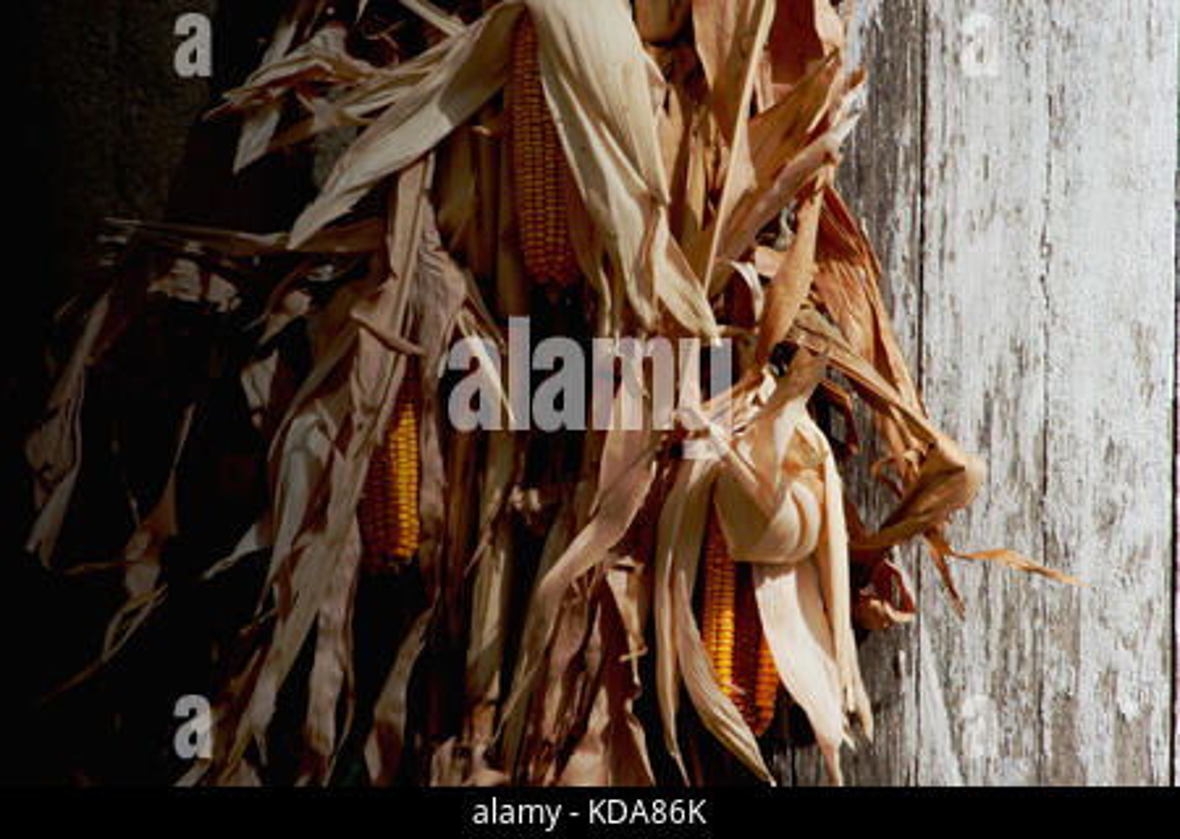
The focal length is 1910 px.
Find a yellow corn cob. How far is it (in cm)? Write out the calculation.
Location: (538, 169)
Endpoints: (523, 17), (551, 281)
Size in the image = √((551 - 523)² + (281 - 17)²) = 265 px
Physical size ≈ 17.5 cm
Distance = focal length · physical size / size in the image = 1910 · 17.5 / 265 = 126.1 cm
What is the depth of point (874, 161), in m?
1.381
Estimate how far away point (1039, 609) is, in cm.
144.0
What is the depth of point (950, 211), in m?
1.399
